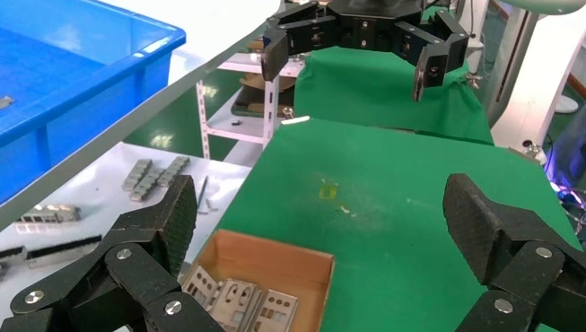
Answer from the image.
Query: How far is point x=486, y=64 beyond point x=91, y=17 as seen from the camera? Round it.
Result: approximately 304 centimeters
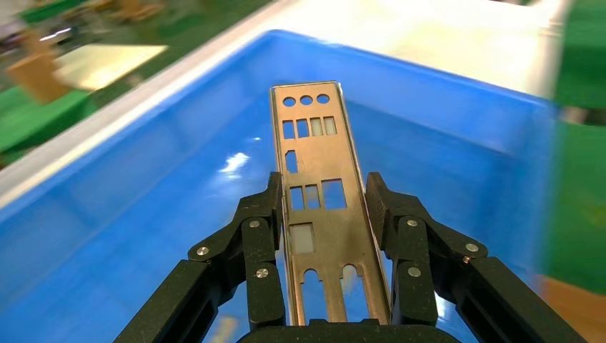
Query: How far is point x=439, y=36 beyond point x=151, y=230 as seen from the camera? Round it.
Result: approximately 22 centimeters
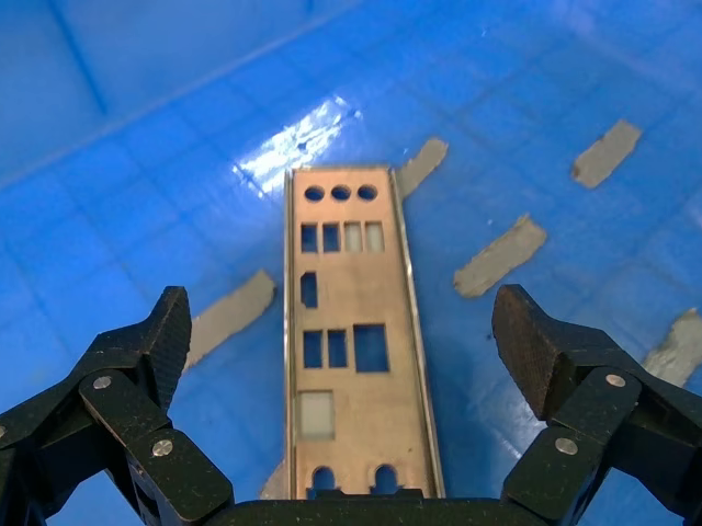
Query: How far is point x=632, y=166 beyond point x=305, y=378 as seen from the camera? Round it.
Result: approximately 6 centimeters
